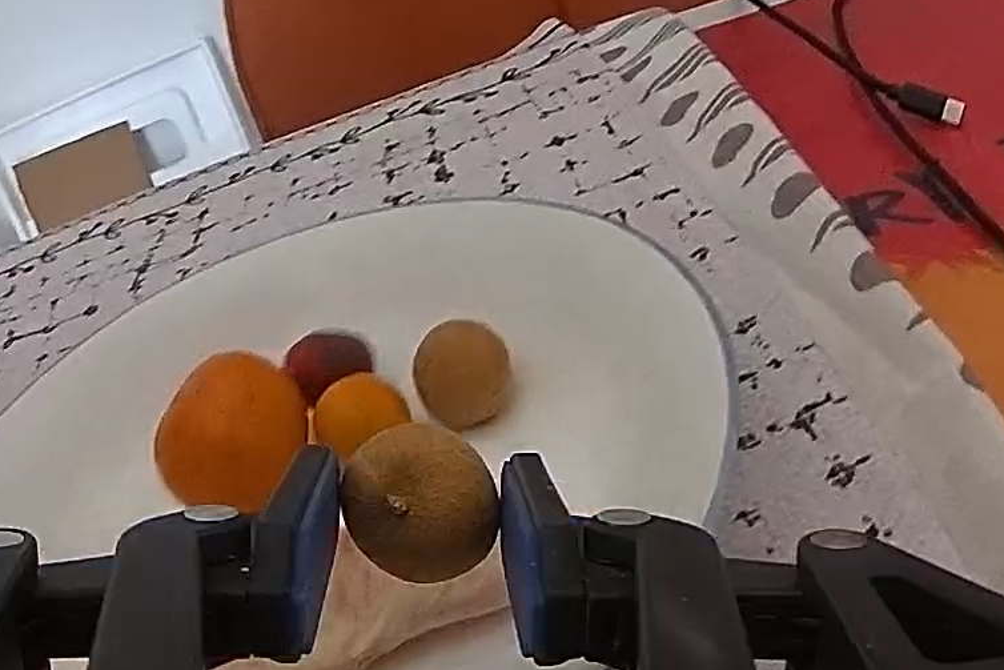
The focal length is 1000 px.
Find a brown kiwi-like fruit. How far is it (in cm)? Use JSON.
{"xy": [418, 502], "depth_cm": 12.3}
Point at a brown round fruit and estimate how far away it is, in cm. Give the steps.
Location: (461, 373)
Edge pixels: (445, 322), (480, 426)
Apparent size = sqrt((480 - 445)^2 + (426 - 322)^2) = 110 px
Physical size ≈ 2.7 cm
Depth = focal length * physical size / apparent size = 1000 * 2.7 / 110 = 24.5 cm
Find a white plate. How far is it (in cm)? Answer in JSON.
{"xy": [611, 287], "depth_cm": 23.4}
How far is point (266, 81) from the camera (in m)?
0.652
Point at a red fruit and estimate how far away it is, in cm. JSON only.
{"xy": [325, 356], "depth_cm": 25.3}
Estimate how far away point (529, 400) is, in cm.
24.2
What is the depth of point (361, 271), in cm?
28.7
